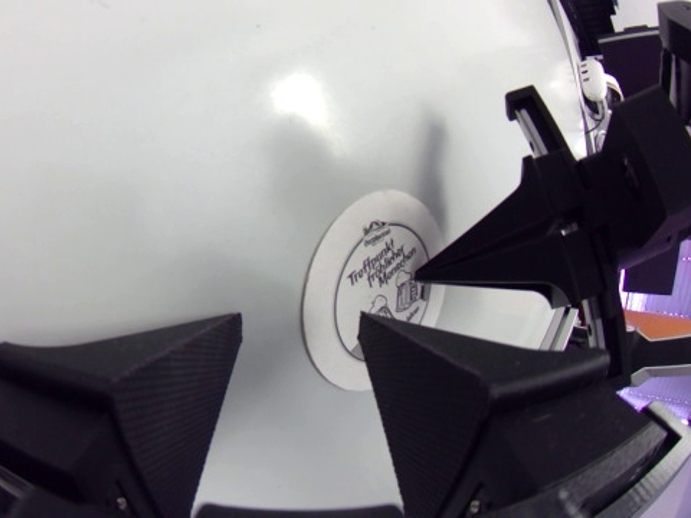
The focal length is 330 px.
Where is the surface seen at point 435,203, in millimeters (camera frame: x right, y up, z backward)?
(52, 31, -182)

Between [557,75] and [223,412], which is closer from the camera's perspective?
[223,412]

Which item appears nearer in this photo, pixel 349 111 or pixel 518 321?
pixel 349 111

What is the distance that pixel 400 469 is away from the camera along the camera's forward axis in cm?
9.1

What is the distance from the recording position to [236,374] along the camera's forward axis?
0.382ft

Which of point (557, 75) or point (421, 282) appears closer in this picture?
point (421, 282)

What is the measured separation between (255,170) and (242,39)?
5.2cm

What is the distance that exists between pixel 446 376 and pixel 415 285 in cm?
10.8

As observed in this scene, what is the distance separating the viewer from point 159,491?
5.8cm

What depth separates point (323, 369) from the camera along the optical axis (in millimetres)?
143

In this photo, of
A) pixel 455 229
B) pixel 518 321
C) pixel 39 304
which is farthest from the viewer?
pixel 518 321

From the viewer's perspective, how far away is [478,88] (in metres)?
0.212

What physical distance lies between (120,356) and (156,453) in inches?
1.05

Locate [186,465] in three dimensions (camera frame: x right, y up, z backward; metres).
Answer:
(-0.045, -0.064, -0.076)

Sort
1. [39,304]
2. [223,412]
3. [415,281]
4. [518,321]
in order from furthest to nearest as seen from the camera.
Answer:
[518,321], [415,281], [223,412], [39,304]

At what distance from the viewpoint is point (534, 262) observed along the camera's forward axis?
0.127m

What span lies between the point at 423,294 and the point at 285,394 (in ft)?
0.312

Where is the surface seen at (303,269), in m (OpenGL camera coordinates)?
(-0.017, -0.004, -0.129)

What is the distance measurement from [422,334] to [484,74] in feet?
0.756

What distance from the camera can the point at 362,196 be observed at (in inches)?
5.69

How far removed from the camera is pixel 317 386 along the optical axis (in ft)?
0.469

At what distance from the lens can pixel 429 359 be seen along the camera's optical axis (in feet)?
0.258

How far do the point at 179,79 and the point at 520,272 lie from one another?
155mm
